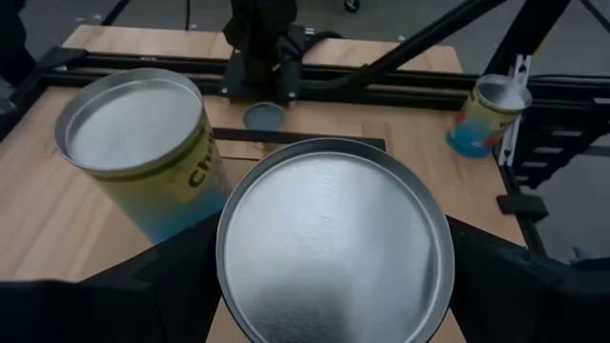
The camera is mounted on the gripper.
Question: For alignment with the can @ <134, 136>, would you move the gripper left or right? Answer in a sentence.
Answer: Relative to the gripper, the can @ <134, 136> is on the left.

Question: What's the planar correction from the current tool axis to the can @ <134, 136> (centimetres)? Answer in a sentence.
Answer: The sideways and vertical offset from the gripper's axis to the can @ <134, 136> is 9.2 centimetres left and 2.3 centimetres up.

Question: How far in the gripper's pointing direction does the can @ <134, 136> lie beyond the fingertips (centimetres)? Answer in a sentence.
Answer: For the fingertips to be even with the can @ <134, 136>, the arm must advance 4.6 centimetres.

